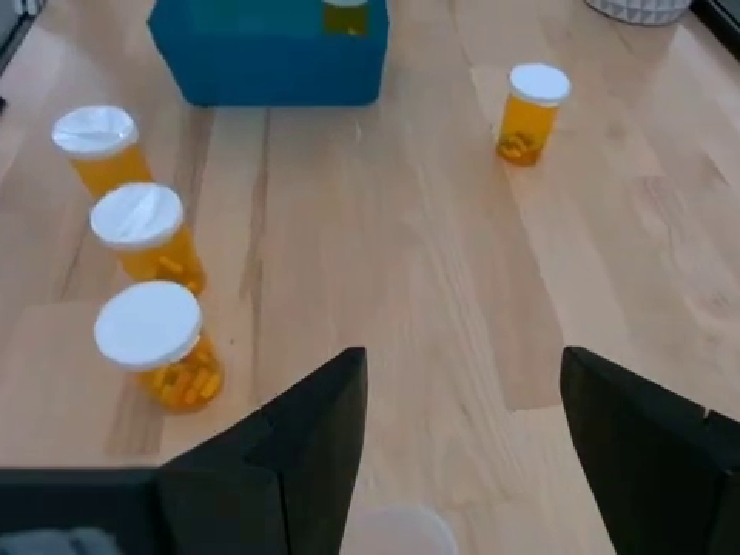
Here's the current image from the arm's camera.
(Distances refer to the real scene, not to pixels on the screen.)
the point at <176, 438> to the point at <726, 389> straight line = 0.316 meters
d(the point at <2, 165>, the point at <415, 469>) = 0.372 meters
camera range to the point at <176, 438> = 0.270 meters
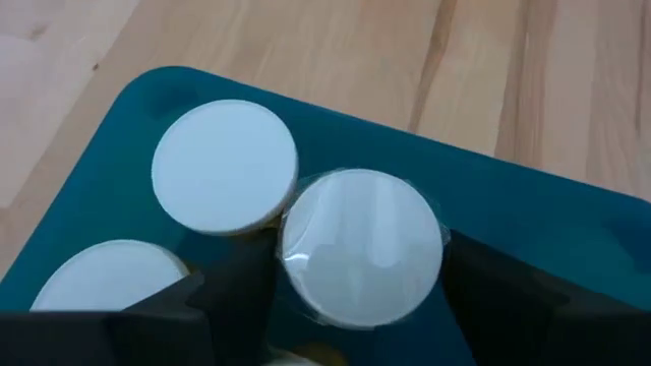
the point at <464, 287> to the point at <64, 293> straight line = 0.108 meters
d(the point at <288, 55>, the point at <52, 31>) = 0.147 meters
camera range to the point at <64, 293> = 0.089 meters
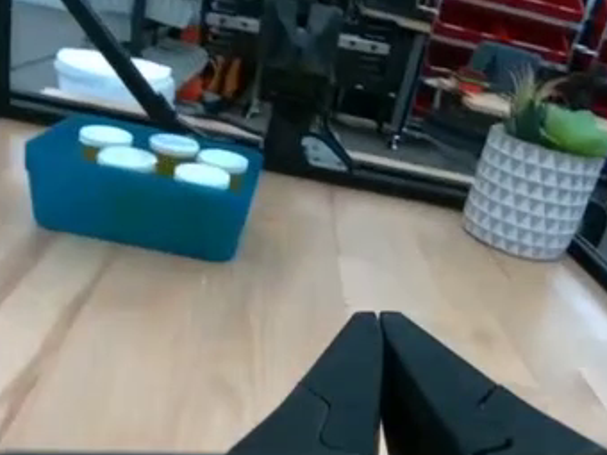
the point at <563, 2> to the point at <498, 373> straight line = 4.212 meters
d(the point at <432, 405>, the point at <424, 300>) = 0.445 meters
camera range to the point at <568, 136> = 0.610 meters
